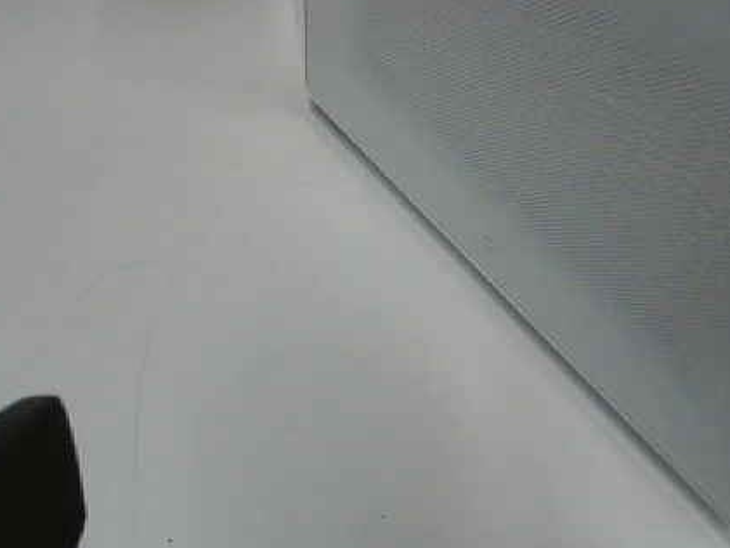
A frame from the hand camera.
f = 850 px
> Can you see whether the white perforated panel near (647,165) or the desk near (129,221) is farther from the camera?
desk
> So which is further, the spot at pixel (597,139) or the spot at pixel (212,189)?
spot at pixel (212,189)
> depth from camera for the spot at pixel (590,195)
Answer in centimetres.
34.6
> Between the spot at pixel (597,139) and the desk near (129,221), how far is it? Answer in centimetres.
27.0
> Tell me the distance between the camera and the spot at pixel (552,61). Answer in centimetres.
32.9
